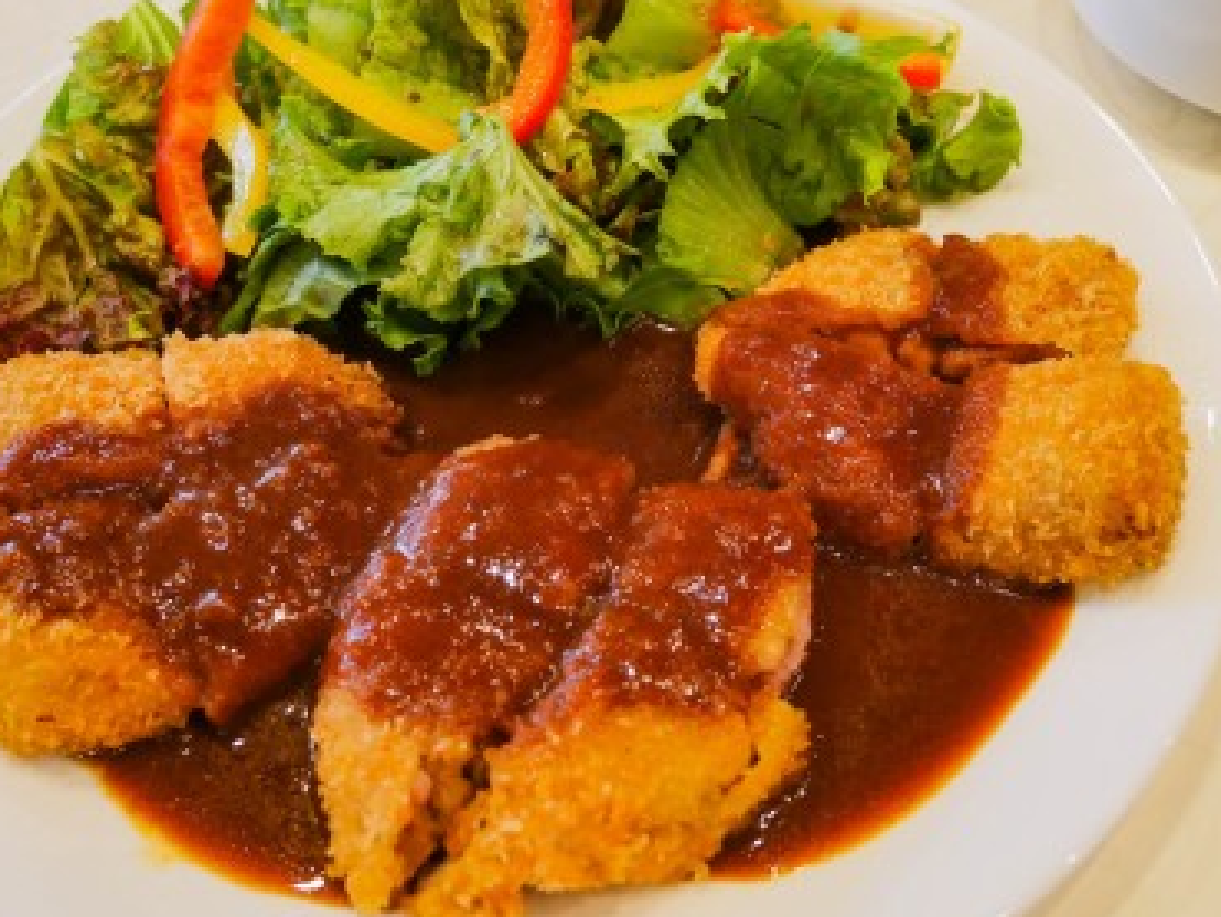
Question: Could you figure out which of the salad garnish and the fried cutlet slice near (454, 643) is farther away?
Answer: Probably the salad garnish.

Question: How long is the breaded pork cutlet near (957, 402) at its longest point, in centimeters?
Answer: About 8.9 centimeters.

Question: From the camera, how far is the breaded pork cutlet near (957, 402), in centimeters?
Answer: Roughly 35.8 centimeters.

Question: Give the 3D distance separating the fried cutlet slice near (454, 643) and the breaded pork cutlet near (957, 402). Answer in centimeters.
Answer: My estimate is 10.3 centimeters.

